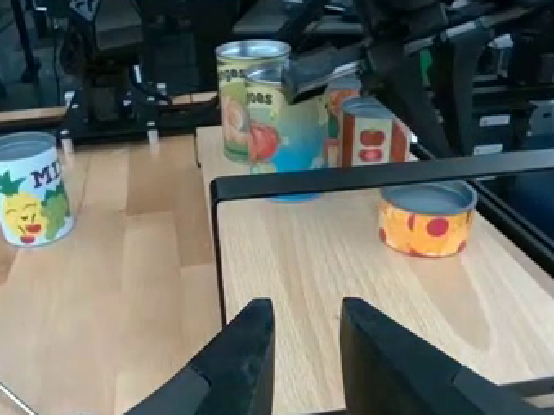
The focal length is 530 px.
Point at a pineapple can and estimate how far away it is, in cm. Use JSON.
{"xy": [18, 156], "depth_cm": 44.0}
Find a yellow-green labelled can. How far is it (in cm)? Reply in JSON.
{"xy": [288, 124], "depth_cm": 39.7}
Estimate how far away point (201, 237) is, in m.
0.475
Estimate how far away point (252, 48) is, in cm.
48.5
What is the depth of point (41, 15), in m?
1.106
